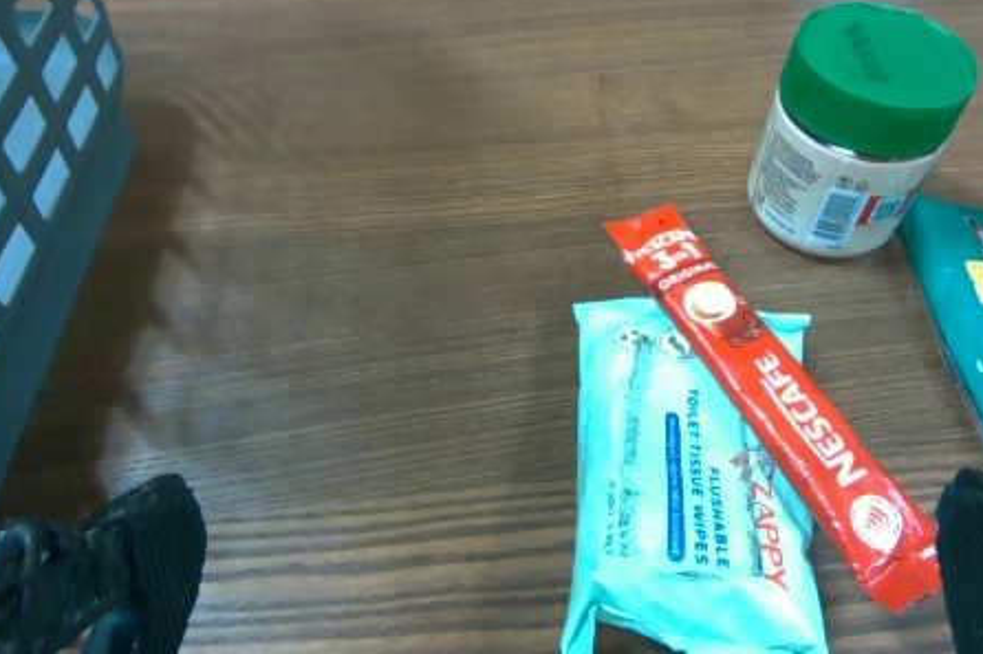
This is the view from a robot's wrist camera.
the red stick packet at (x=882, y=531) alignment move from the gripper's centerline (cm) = right 8.7 and down 8.3
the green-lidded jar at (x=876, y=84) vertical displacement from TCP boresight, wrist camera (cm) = up 1.8
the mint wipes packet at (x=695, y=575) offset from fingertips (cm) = right 3.3, down 8.6 and forward 6.2
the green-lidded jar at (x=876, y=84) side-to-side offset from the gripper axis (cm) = right 10.5
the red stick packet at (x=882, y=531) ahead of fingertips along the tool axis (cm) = 7.4
